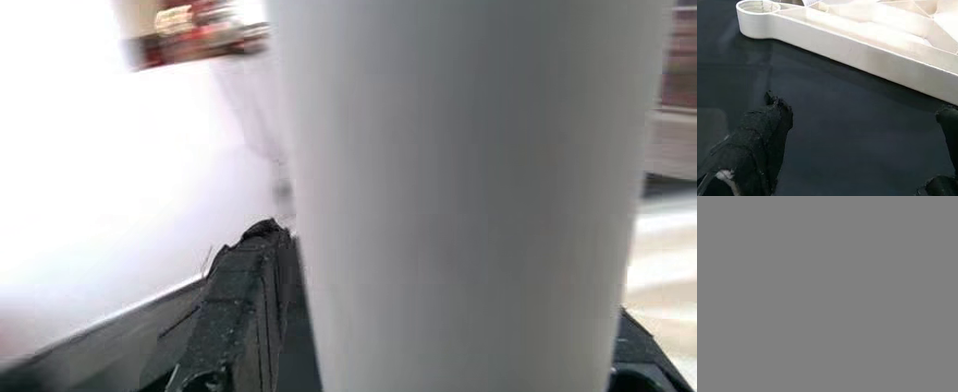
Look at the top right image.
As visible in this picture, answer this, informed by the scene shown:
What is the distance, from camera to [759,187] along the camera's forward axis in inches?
2.89

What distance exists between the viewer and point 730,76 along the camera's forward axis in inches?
9.77

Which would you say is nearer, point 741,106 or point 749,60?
point 741,106

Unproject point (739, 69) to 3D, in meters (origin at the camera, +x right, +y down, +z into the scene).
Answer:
(-0.091, -0.030, 0.258)

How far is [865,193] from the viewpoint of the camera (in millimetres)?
161

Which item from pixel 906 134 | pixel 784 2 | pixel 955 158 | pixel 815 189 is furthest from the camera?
pixel 784 2

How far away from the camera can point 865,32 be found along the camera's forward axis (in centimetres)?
28.3

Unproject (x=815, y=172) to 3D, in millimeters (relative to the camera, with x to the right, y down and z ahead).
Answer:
(-8, 51, 171)

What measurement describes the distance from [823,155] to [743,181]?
121mm

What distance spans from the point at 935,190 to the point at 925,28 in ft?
1.054

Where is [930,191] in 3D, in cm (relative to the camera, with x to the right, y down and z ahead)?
(3.7, 3.3, 8.4)

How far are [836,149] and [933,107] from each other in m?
0.114

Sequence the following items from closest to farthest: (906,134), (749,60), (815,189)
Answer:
1. (815,189)
2. (906,134)
3. (749,60)

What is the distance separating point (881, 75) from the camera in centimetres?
26.2

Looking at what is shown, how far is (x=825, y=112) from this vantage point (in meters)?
0.219

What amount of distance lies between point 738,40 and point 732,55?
0.125 feet

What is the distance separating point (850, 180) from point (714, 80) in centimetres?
16.1

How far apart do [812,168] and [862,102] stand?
87 millimetres

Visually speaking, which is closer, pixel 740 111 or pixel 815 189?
pixel 815 189

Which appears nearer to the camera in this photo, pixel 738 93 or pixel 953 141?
pixel 953 141

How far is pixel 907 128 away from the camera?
8.26 inches

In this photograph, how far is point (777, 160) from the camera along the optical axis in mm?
85

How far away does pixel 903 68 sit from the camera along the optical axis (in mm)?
243
